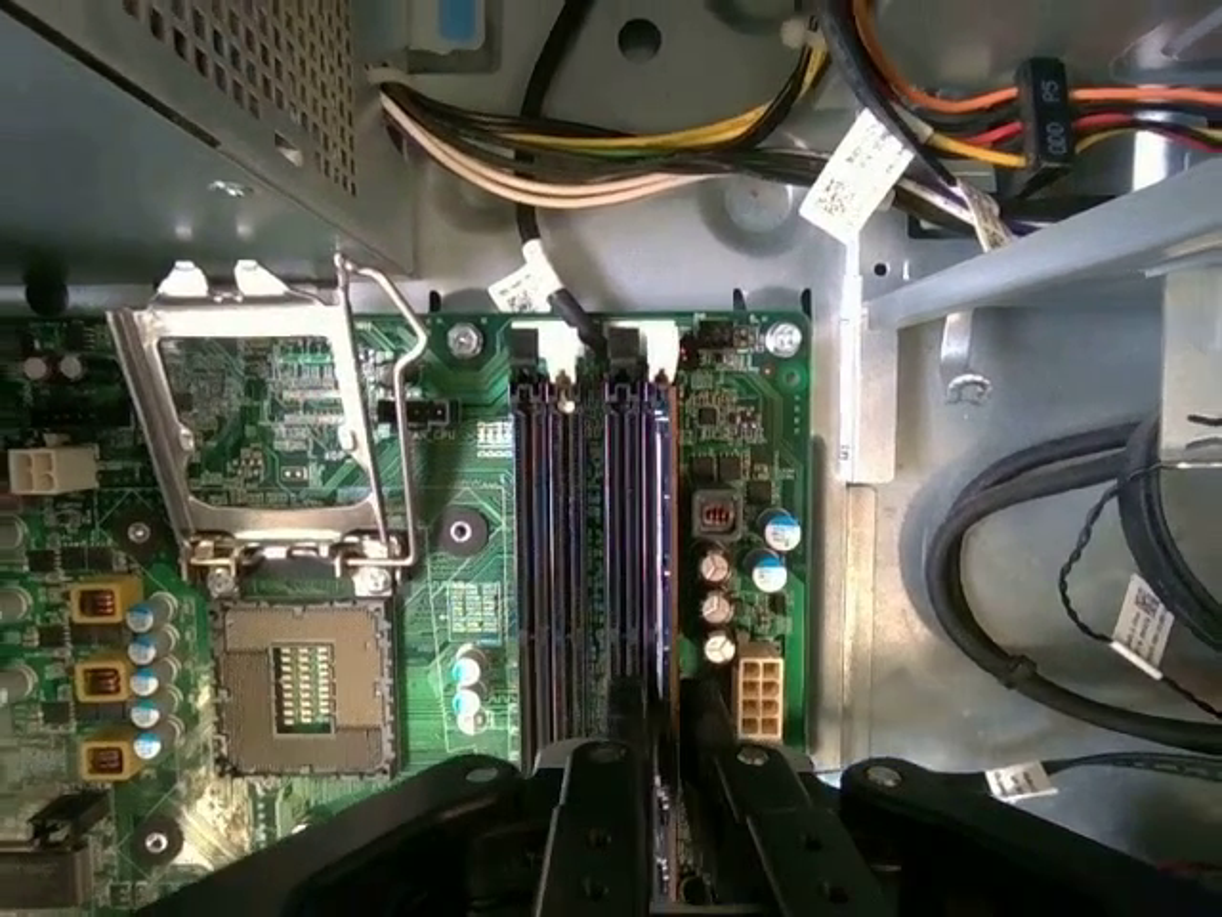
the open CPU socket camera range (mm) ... 176
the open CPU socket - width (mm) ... 40
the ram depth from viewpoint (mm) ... 157
